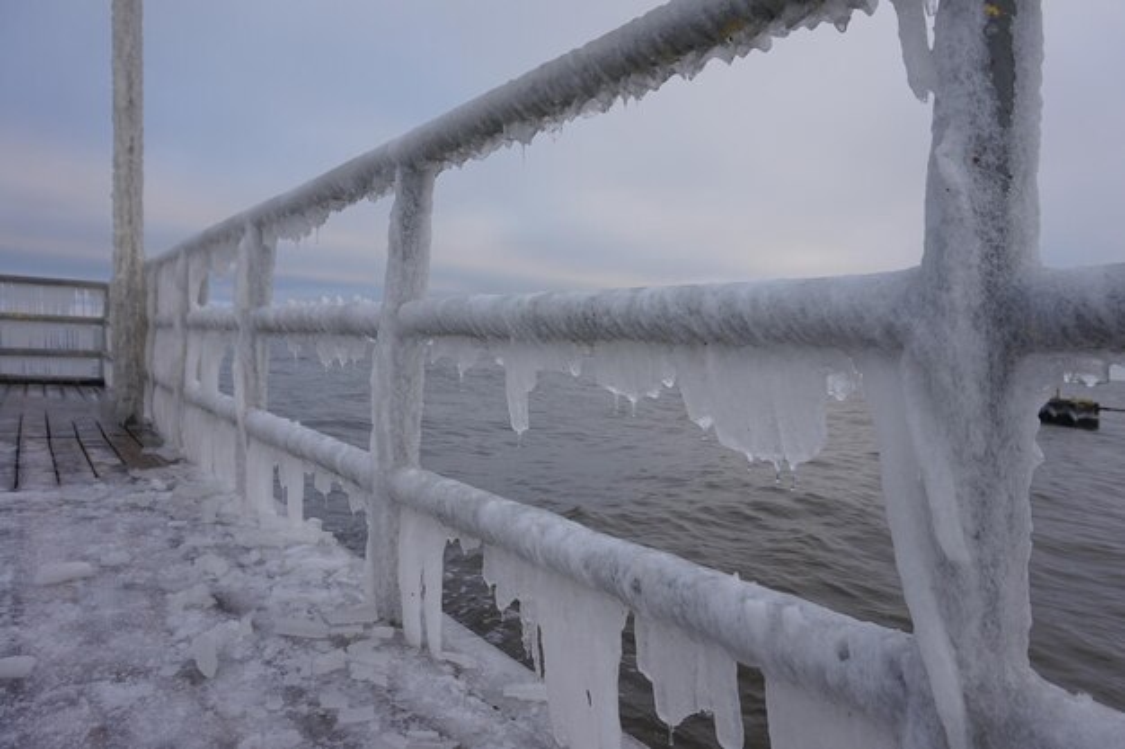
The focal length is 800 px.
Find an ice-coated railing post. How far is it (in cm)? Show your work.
Pixel: (396, 379)
Opposite edges: (381, 613), (414, 167)
Size in the image = √((414 − 381)² + (613 − 167)²) = 447 px
Actual size ≈ 102.0 cm
Depth = focal length × actual size / size in the image = 800 × 102.0 / 447 = 182.6 cm
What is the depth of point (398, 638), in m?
1.805
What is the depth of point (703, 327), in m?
1.030
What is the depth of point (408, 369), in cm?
180.9
